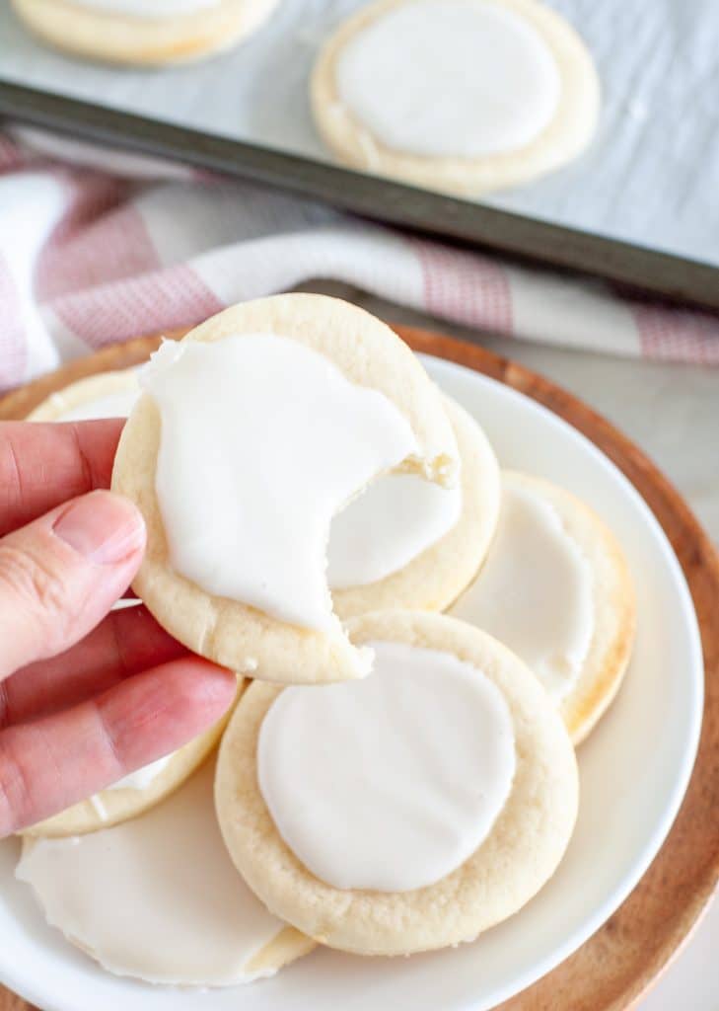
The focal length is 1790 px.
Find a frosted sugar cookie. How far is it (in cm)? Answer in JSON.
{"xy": [269, 473], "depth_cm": 33.3}
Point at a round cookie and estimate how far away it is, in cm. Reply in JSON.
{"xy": [240, 619], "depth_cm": 33.6}
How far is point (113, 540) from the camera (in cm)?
32.4
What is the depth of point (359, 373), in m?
0.35
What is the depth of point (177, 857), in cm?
38.6
